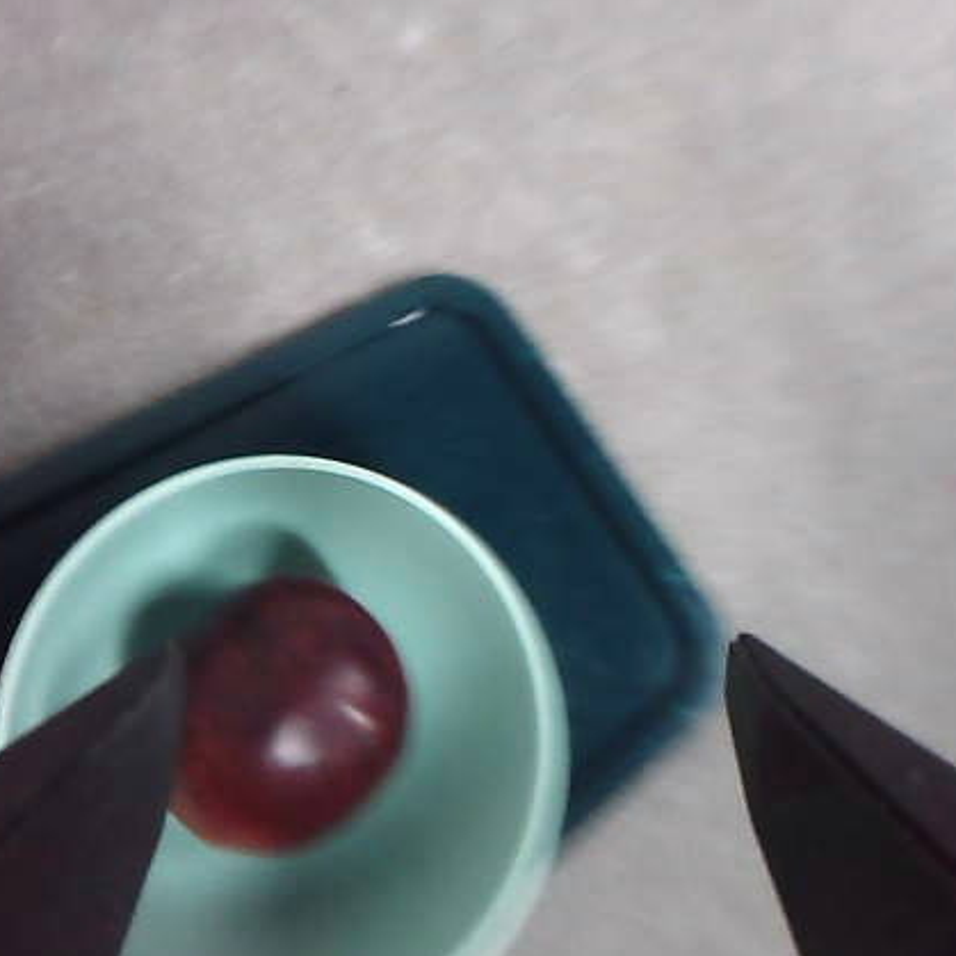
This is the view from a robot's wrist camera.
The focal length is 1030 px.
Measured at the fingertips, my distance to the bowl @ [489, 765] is 0.141 m.
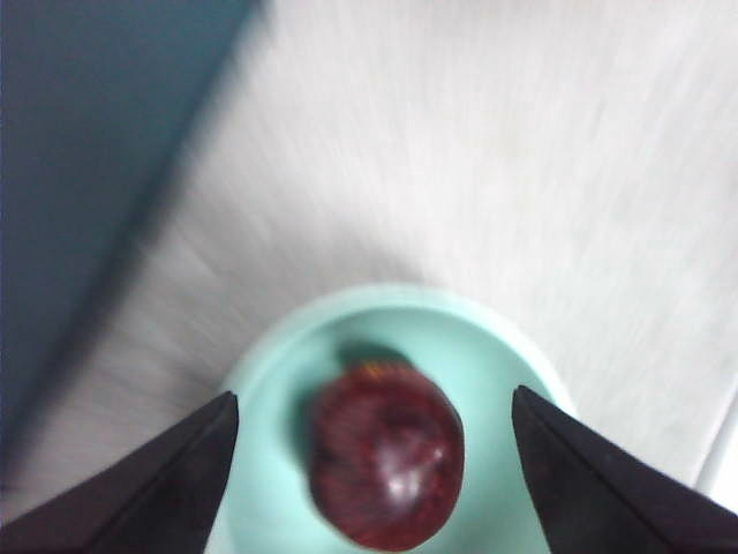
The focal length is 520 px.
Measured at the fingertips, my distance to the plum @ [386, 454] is 0.045 m.
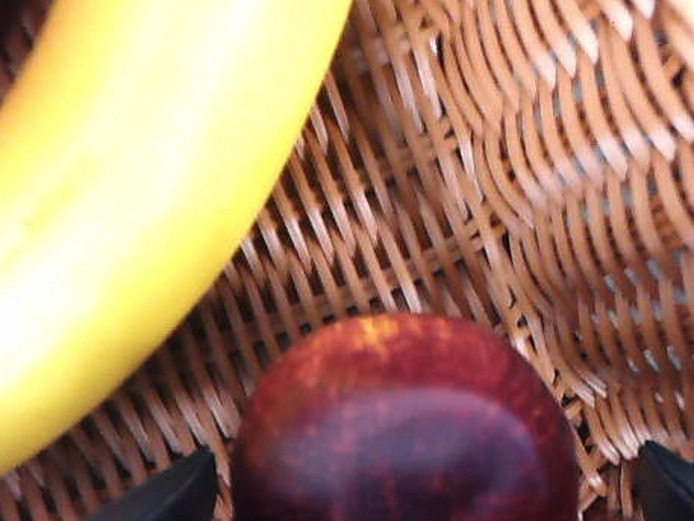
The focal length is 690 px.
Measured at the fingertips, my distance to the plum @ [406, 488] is 0.031 m.
